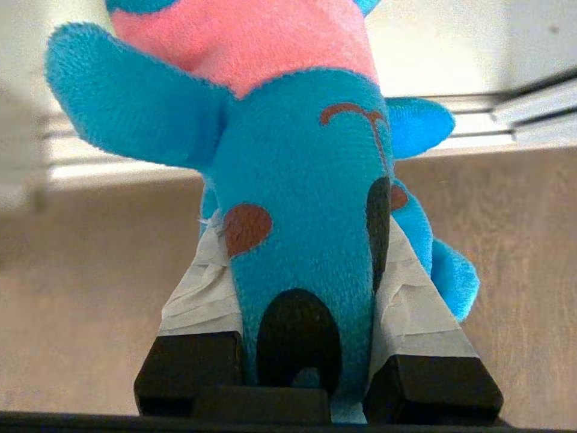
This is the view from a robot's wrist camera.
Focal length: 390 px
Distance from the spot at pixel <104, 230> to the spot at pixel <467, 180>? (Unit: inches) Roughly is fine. Around 27 in, point to point.
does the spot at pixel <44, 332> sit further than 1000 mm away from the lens No.
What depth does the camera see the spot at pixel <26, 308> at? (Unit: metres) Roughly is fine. Maybe 0.61 m.
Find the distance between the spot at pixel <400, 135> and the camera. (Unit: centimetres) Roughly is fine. The spot at pixel <400, 135> sits about 15 cm away.
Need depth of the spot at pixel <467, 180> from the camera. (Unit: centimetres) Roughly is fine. About 80 cm from the camera.
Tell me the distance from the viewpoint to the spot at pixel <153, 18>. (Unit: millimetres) The depth is 118 mm.
